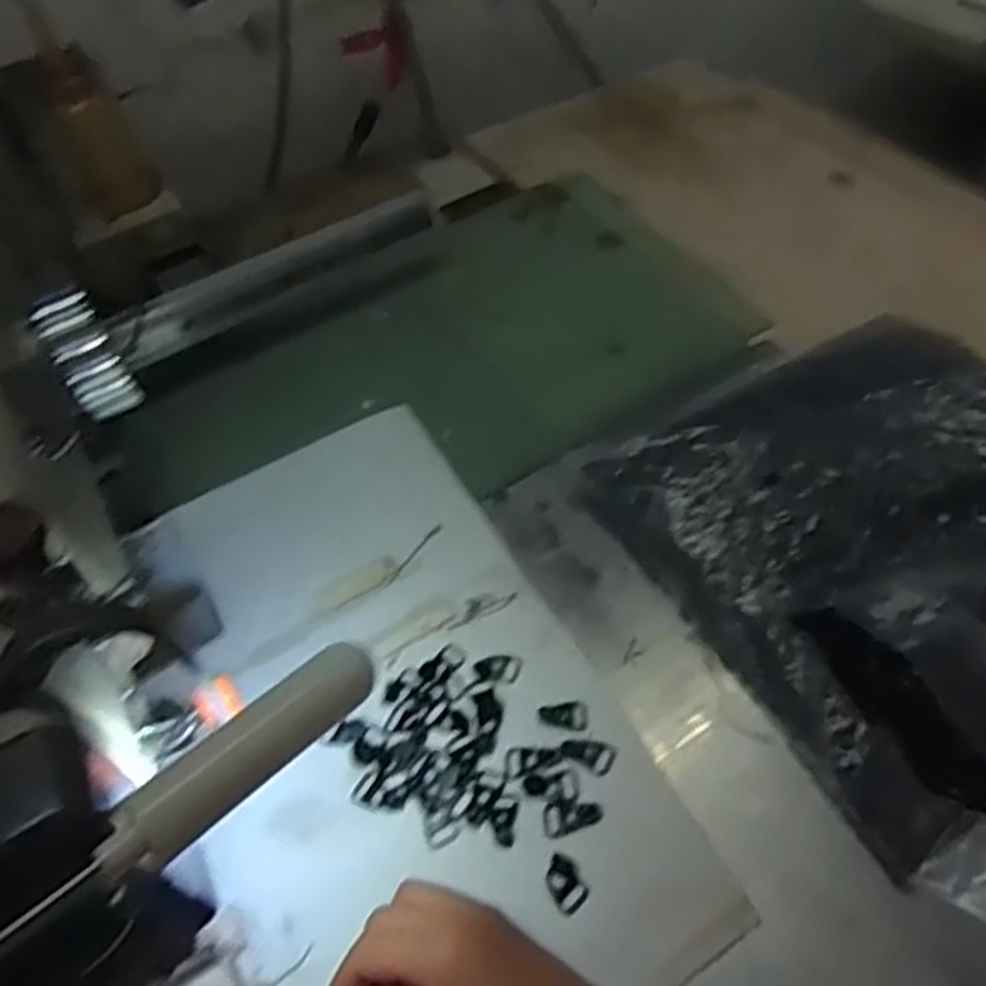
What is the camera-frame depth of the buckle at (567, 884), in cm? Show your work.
Opposite edges: (551, 855), (579, 910)
True size across the view ≈ 3.0 cm
Apparent size = √((579 - 551)² + (910 - 855)²) = 62 px
Focal length ≈ 890 px
Depth = focal length · true size / apparent size = 890 · 3.0 / 62 = 43.1 cm
